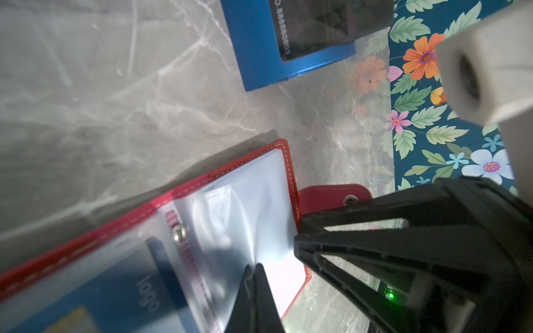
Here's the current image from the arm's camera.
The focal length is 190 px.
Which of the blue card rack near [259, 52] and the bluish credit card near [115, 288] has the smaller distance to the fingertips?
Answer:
the bluish credit card
